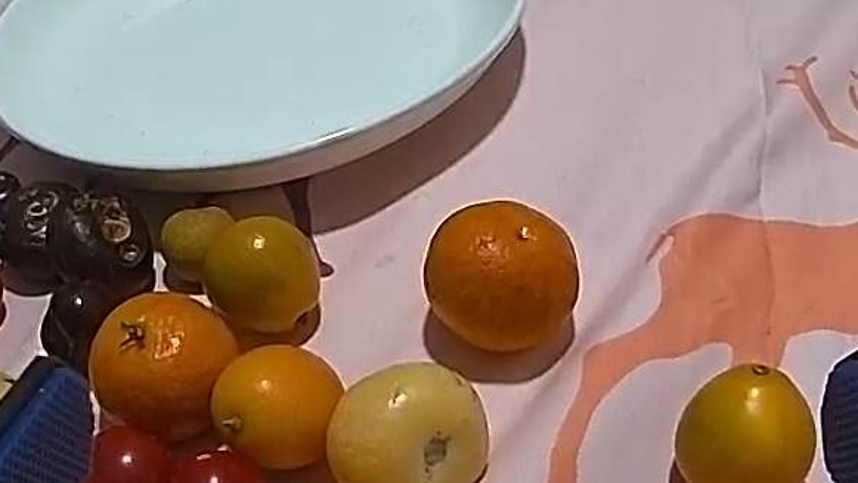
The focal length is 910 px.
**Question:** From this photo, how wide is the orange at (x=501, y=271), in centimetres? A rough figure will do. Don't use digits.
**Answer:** five centimetres

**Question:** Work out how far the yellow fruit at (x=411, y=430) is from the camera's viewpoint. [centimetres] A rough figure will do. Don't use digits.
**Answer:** twenty-two centimetres

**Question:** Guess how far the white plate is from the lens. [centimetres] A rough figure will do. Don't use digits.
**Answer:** forty-four centimetres

